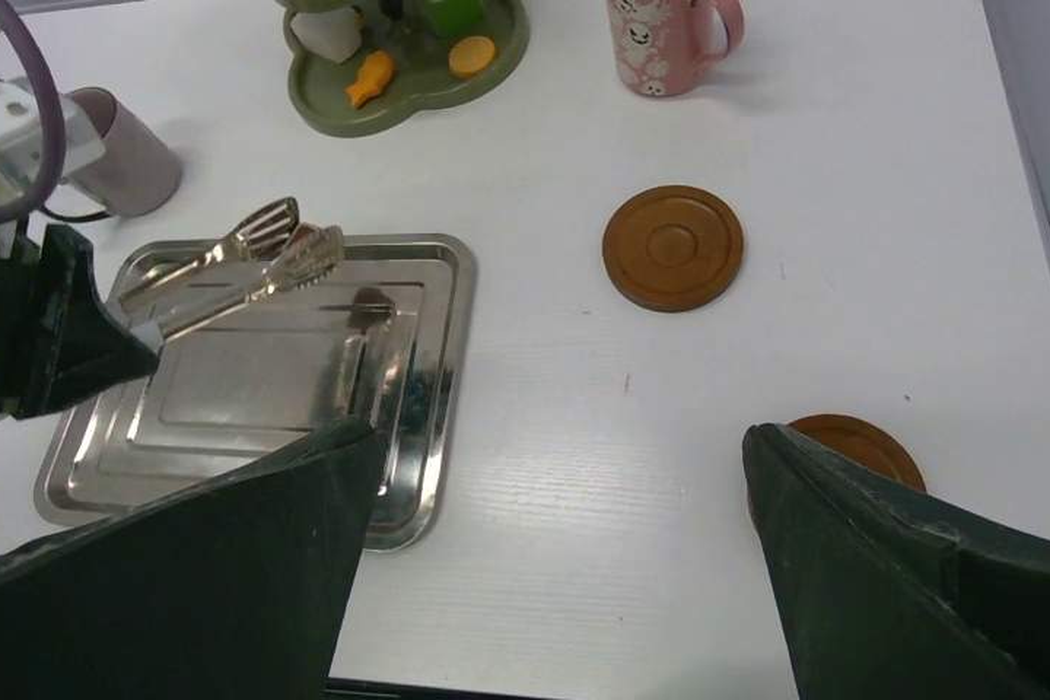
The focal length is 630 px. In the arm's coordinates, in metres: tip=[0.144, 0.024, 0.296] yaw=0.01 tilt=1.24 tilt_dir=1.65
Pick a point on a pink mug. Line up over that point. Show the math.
Pink mug: pixel (659, 28)
Where the gripper would land: (642, 527)
Gap right in the image ≈ 0.029 m
Gap up in the image ≈ 0.369 m
Image right, in the arm's axes = (cos(yaw), sin(yaw)) = (cos(0.01), sin(0.01)) = (1.000, 0.010)
Image up, in the arm's axes = (-sin(yaw), cos(yaw)) = (-0.010, 1.000)
Move = gap right * image right + gap up * image up = 0.029 * (1.000, 0.010) + 0.369 * (-0.010, 1.000) = (0.025, 0.369) m
Goal = tip + move = (0.144, 0.024) + (0.025, 0.369) = (0.169, 0.393) m
Length of the move = sqrt(0.025^2 + 0.369^2) = 0.370 m
Lined up to begin with (within 0.02 m)? 0.370 >= 0.02, so no
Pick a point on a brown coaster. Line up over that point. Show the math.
Brown coaster: pixel (673, 241)
Where the gripper would land: (642, 527)
Gap right in the image ≈ 0.030 m
Gap up in the image ≈ 0.217 m
Image right, in the arm's axes = (cos(yaw), sin(yaw)) = (cos(0.01), sin(0.01)) = (1.000, 0.010)
Image up, in the arm's axes = (-sin(yaw), cos(yaw)) = (-0.010, 1.000)
Move = gap right * image right + gap up * image up = 0.030 * (1.000, 0.010) + 0.217 * (-0.010, 1.000) = (0.028, 0.217) m
Goal = tip + move = (0.144, 0.024) + (0.028, 0.217) = (0.172, 0.241) m
Length of the move = sqrt(0.028^2 + 0.217^2) = 0.219 m
Lined up to begin with (within 0.02 m)? 0.219 >= 0.02, so no
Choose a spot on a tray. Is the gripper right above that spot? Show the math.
Tray: pixel (346, 349)
Where the gripper would land: (642, 527)
Gap right in the image ≈ -0.239 m
Gap up in the image ≈ 0.142 m
Image right, in the arm's axes = (cos(yaw), sin(yaw)) = (cos(0.01), sin(0.01)) = (1.000, 0.010)
Image up, in the arm's axes = (-sin(yaw), cos(yaw)) = (-0.010, 1.000)
Move = gap right * image right + gap up * image up = -0.239 * (1.000, 0.010) + 0.142 * (-0.010, 1.000) = (-0.240, 0.140) m
Goal = tip + move = (0.144, 0.024) + (-0.240, 0.140) = (-0.096, 0.164) m
Length of the move = sqrt((-0.240)^2 + 0.140^2) = 0.278 m
Lined up (within 0.02 m)? 0.278 >= 0.02, so no
